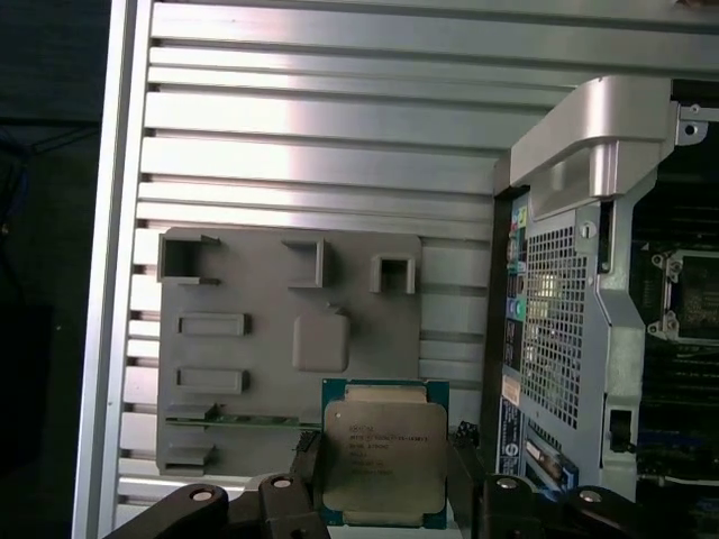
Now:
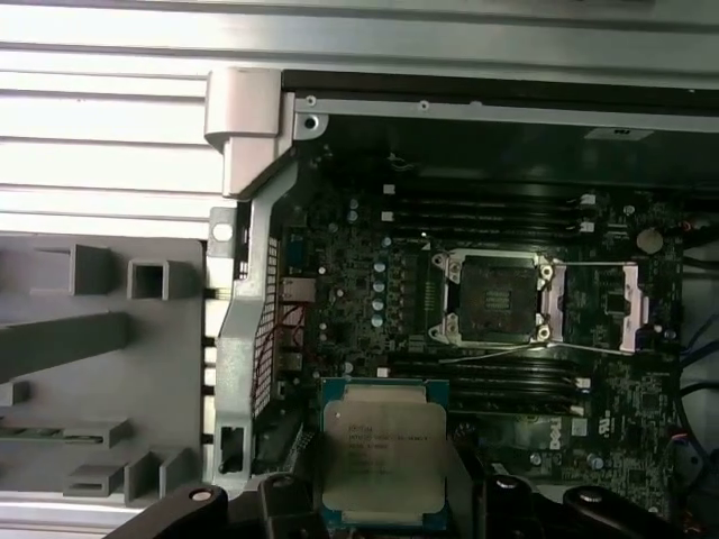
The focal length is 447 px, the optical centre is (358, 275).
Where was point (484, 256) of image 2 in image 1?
[701, 257]
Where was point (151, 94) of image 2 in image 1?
[368, 94]
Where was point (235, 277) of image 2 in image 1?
[598, 271]
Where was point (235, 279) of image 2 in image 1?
[598, 272]
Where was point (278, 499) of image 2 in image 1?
on the gripper
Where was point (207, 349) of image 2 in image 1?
[423, 343]
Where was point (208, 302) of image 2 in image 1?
[425, 297]
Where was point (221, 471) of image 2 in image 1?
[612, 451]
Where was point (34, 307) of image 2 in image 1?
[255, 298]
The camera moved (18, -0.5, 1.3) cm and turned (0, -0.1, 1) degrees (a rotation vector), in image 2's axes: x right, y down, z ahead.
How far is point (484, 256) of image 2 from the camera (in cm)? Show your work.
Match in image 1: (701, 257)
Lens distortion: small
Corrected for the turn = (701, 257) rotated by (0, 0.1, -1) degrees = (702, 251)
Parallax in x = 702 - 484 = 218 px
Pixels from centre = 702 - 358 = 344 px
Depth = (focal length * move right - pixels from centre * move ahead) / parallax = (447 * 18 - 344 * 1.3) / 218 = (8046 - 447.2) / 218 = 7598.8 / 218 = 34.9 cm
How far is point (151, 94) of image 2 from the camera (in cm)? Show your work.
Match in image 1: (368, 94)
Lens distortion: small
Corrected for the turn = (368, 94) rotated by (0, 0.1, -1) degrees = (366, 94)
Parallax in x = 366 - 151 = 215 px
Pixels from centre = 366 - 358 = 8 px
Depth = (focal length * move right - pixels from centre * move ahead) / parallax = (447 * 18 - 8 * 1.3) / 215 = (8046 - 10.4) / 215 = 8035.6 / 215 = 37.4 cm
